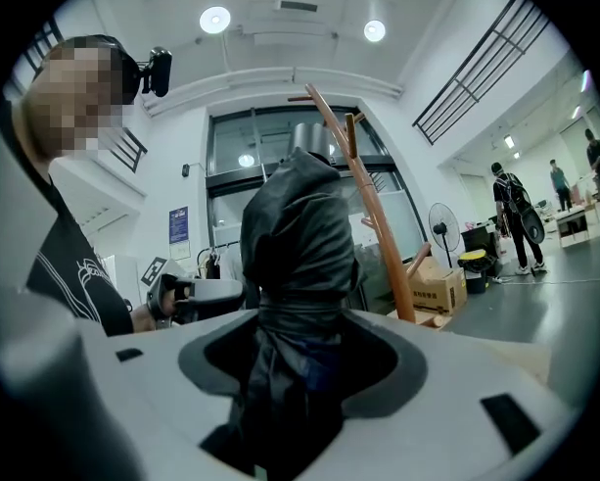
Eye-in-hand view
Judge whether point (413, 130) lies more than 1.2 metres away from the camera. Yep.
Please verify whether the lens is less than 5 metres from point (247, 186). Yep.
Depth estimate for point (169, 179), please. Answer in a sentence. Relative to the camera, point (169, 179) sits at a depth of 1.61 metres.
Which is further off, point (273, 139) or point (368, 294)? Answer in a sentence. Depth comparison of point (273, 139) and point (368, 294): the farther is point (273, 139).
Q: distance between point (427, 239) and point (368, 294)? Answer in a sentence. Point (427, 239) and point (368, 294) are 1.59 metres apart.
